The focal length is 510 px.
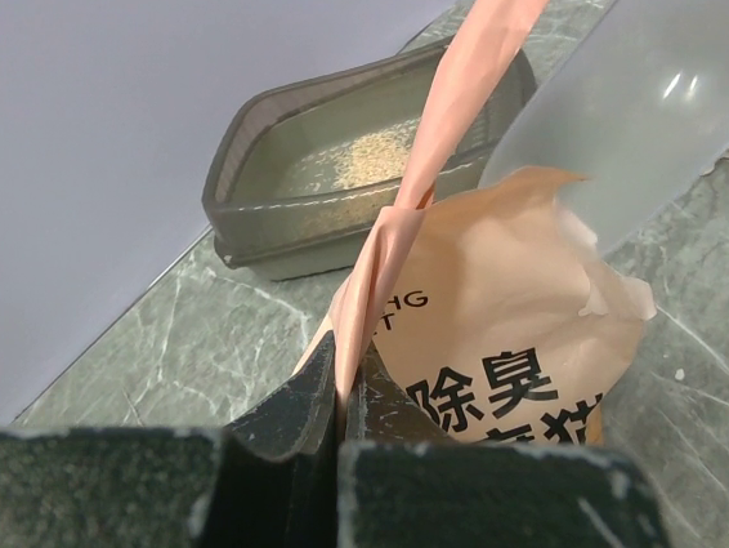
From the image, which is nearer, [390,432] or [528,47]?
[390,432]

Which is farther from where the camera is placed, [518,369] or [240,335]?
[240,335]

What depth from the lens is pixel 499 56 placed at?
0.110m

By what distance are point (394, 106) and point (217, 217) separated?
0.273 m

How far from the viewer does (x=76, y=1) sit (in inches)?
21.83

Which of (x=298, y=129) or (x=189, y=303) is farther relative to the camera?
(x=298, y=129)

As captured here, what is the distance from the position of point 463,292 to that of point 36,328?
65.2 centimetres

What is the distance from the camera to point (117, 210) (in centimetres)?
65.4

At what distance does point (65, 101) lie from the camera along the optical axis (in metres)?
0.578

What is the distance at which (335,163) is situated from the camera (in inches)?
25.97

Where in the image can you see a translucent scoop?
(658,89)

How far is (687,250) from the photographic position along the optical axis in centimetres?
37.0

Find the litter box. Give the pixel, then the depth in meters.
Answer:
(260, 231), 0.489 meters

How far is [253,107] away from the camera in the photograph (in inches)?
24.30

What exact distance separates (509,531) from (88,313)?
74.7 centimetres

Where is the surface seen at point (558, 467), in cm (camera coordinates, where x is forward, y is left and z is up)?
(3.2, -1.3, -1.3)

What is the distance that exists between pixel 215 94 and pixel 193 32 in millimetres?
77

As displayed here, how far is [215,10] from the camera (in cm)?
64.3

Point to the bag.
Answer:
[504, 360]

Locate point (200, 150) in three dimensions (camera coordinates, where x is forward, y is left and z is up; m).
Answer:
(0.693, 0.224, 0.168)
